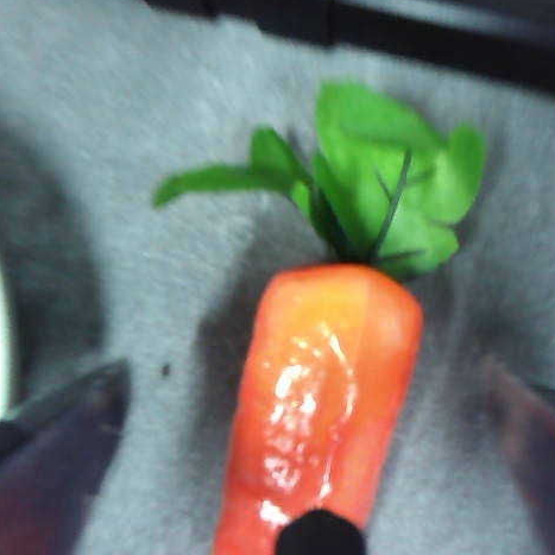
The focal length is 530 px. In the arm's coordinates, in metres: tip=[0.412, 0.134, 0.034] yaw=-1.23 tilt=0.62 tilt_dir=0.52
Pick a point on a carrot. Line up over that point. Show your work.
Carrot: pixel (320, 401)
Spot straight below the gripper: (310, 371)
Gap right in the image ≈ 0.005 m
Gap up in the image ≈ -0.008 m
Image right, in the arm's axes = (cos(yaw), sin(yaw)) = (cos(-1.23), sin(-1.23)) = (0.334, -0.942)
Image up, in the arm's axes = (-sin(yaw), cos(yaw)) = (0.942, 0.334)
Move = gap right · image right + gap up · image up = 0.005 · (0.334, -0.942) + (-0.008) · (0.942, 0.334) = (-0.006, -0.007) m
New position = tip + move = (0.412, 0.134) + (-0.006, -0.007) = (0.406, 0.127) m
Distance to move = √((-0.006)² + (-0.007)²) = 0.009 m
Lined up before moving (within 0.02 m)? 0.009 < 0.02, so yes
